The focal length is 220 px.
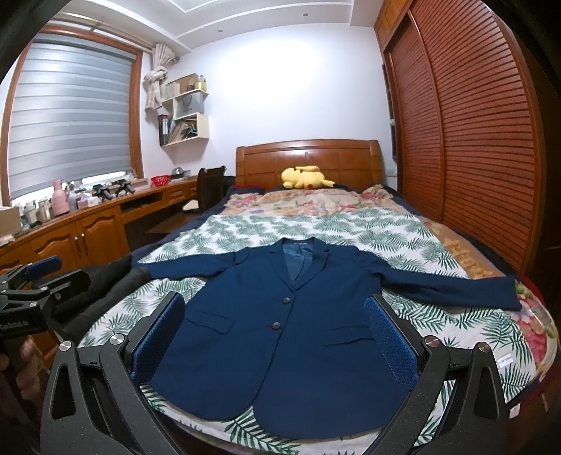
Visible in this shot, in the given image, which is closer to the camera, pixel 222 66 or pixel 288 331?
pixel 288 331

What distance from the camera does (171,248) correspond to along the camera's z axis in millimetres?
901

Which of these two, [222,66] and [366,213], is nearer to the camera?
[366,213]

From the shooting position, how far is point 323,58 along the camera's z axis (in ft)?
5.557

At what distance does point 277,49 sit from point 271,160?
1.348 m

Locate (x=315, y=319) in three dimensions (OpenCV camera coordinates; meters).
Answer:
(0.083, 0.179, 0.411)

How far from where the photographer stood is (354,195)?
5.569ft

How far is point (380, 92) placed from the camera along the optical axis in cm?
169.2

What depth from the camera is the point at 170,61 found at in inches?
72.56

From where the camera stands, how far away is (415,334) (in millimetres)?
68

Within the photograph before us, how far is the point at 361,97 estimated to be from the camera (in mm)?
1764

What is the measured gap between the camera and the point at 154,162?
2039mm

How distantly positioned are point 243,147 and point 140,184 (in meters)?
1.127

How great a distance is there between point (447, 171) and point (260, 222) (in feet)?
3.582

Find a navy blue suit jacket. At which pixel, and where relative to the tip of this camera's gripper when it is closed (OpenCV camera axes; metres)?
(290,325), offset (0.031, 0.150, 0.272)

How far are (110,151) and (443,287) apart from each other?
2352mm

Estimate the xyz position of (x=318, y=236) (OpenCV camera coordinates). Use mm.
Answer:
(185, 20, 888)

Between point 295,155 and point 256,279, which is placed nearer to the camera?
point 256,279
